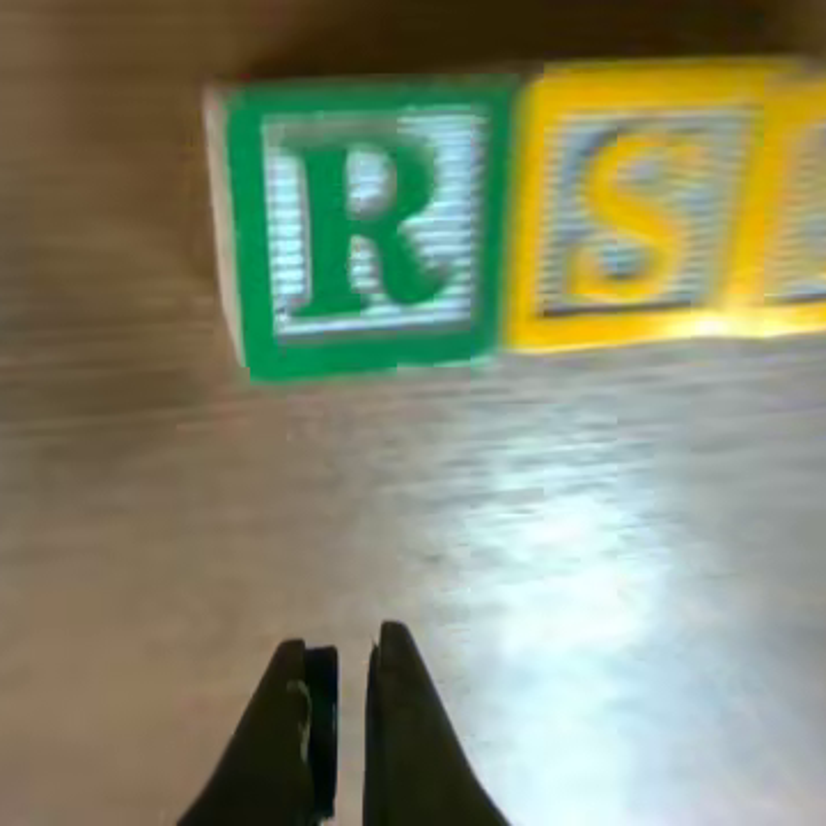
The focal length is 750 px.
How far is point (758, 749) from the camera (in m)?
0.18
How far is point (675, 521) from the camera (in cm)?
15.0
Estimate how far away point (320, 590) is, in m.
0.14
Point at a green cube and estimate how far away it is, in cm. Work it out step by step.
Location: (356, 164)
Opposite edges: (361, 83), (369, 370)
Size in the image = sqrt((369 - 361)^2 + (370 - 83)^2) = 287 px
Real size: about 3.2 cm
Depth = focal length * real size / size in the image = 750 * 3.2 / 287 = 8.4 cm
